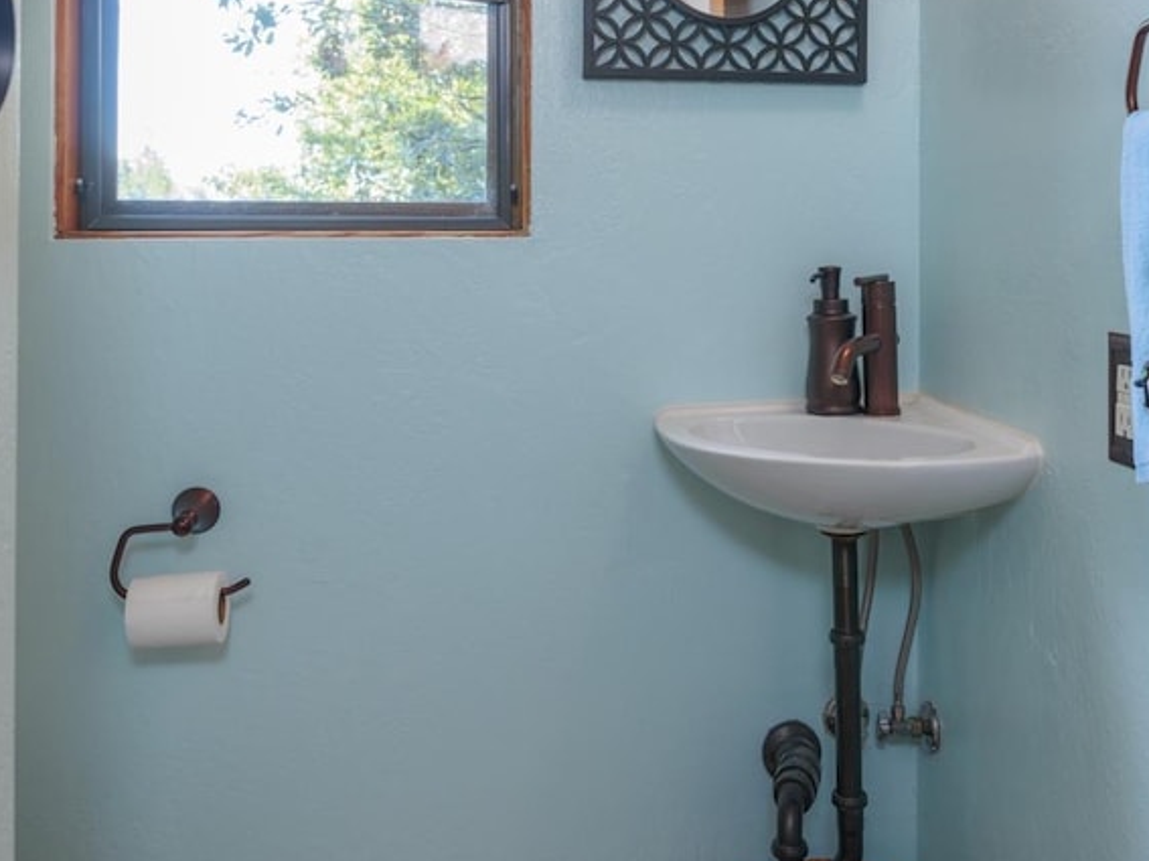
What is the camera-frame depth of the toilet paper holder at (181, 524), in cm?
161.2
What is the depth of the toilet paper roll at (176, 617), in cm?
153.4
